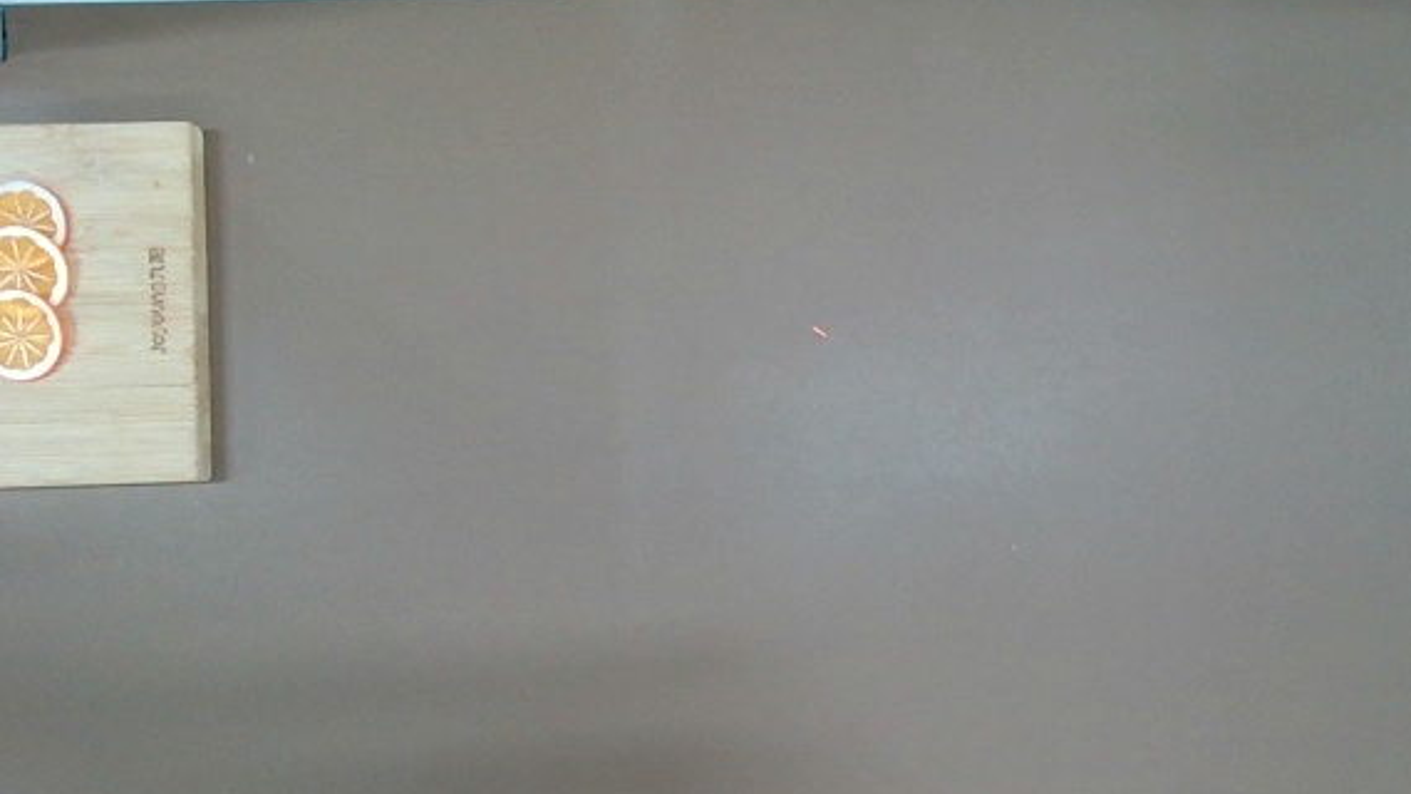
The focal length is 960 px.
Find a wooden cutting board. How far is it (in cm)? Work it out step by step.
Location: (117, 415)
Edges: (105, 125), (105, 482)
Size in pixels = 482 - 125 = 357 px
Actual size ≈ 23.7 cm
Distance = focal length * actual size / size in pixels = 960 * 23.7 / 357 = 63.7 cm
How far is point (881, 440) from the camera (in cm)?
64.5
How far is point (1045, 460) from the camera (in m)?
0.646
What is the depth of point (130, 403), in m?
0.627
